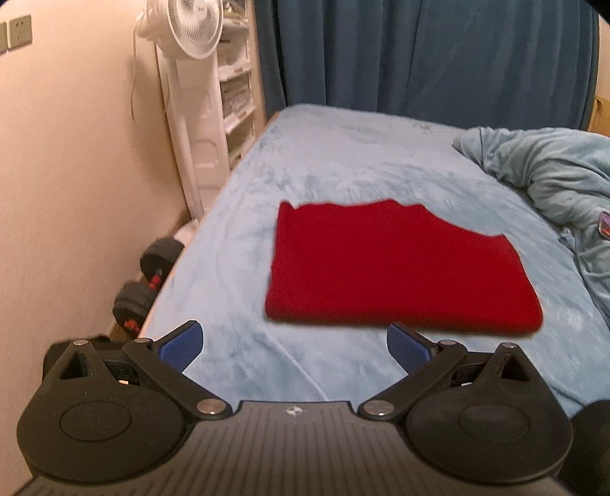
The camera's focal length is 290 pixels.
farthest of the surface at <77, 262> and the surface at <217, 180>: the surface at <217, 180>
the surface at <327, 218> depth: 55.1 cm
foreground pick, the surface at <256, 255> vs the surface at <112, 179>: the surface at <256, 255>
